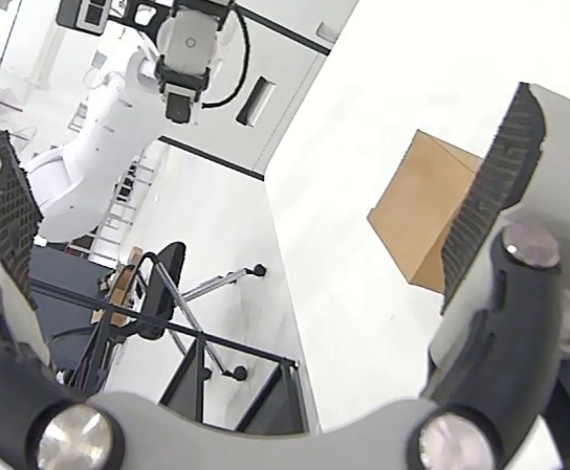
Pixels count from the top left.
Question: Which sits further from the lens, the surface at (200,389) or the surface at (396,61)? Return JSON.
Answer: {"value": "surface at (200,389)"}

Question: How much extra depth does the surface at (239,424) have over the surface at (402,121)? [m] Return JSON.
Answer: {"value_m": 1.63}

Question: Quick one: the surface at (158,183) or the surface at (251,238), which is farther out from the camera? Return JSON.
Answer: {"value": "surface at (158,183)"}

Question: Work out how far the surface at (390,48) is from the camera's viewpoint. [m] Return JSON.
Answer: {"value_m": 0.62}

Question: How far would I have to move to get from the surface at (200,389) to the surface at (158,183) in a straight line? [m] Return JSON.
Answer: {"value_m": 4.05}

